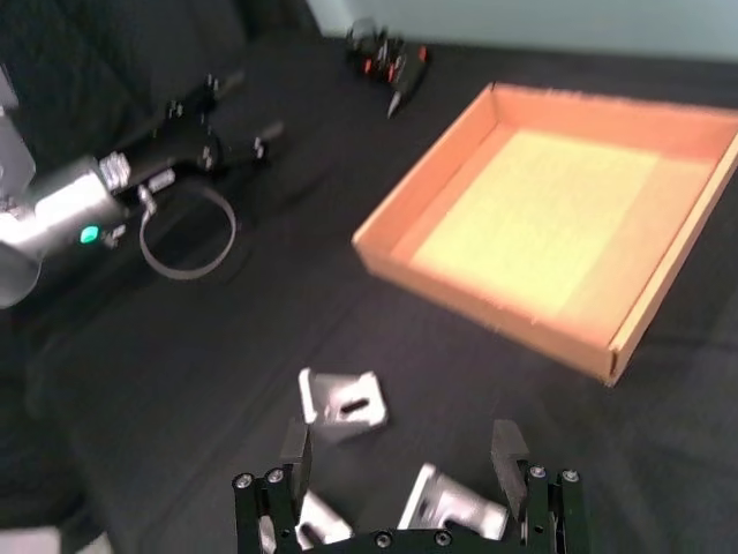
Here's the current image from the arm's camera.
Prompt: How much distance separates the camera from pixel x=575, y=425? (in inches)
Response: The depth is 10.0in.

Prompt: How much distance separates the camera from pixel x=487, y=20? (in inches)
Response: The depth is 32.8in.

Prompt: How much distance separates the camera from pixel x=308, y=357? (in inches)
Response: The depth is 13.6in.

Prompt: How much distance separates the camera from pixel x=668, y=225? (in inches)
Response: The depth is 12.2in.

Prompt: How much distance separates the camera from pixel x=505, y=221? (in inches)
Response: The depth is 14.2in.

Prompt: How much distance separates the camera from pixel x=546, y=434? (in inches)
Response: The depth is 10.1in.

